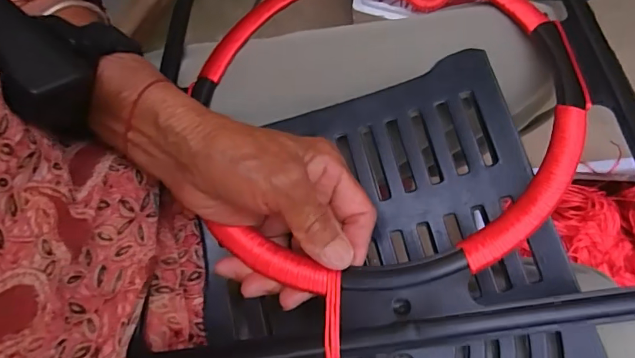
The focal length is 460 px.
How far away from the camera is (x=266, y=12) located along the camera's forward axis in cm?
36.7

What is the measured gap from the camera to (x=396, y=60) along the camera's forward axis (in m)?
0.34

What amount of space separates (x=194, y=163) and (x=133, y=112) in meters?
0.05

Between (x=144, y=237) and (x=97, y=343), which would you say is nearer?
(x=97, y=343)

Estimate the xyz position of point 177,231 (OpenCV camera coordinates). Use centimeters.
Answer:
(-9.2, 3.4, 32.7)

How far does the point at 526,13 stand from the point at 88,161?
30.5cm

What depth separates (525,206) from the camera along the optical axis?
0.25 meters

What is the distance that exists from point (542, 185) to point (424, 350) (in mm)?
129

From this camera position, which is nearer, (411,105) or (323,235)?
(323,235)

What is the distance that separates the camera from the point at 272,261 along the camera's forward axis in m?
0.28

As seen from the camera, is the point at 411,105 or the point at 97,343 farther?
the point at 411,105

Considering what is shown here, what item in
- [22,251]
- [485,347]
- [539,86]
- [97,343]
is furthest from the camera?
[539,86]

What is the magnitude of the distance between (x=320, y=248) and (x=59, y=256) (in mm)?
126

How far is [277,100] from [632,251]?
0.58m

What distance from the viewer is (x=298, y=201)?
246 millimetres

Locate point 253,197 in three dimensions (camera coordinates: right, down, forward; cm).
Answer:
(-3.2, 0.9, 24.6)

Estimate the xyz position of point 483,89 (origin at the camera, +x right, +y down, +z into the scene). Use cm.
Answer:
(11.6, -6.2, 30.6)

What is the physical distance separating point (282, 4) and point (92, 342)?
0.27m

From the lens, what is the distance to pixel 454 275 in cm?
24.8

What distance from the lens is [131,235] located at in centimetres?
28.3

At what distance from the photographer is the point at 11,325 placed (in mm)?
215

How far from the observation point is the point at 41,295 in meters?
0.23

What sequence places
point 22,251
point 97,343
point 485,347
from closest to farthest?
point 22,251 → point 97,343 → point 485,347
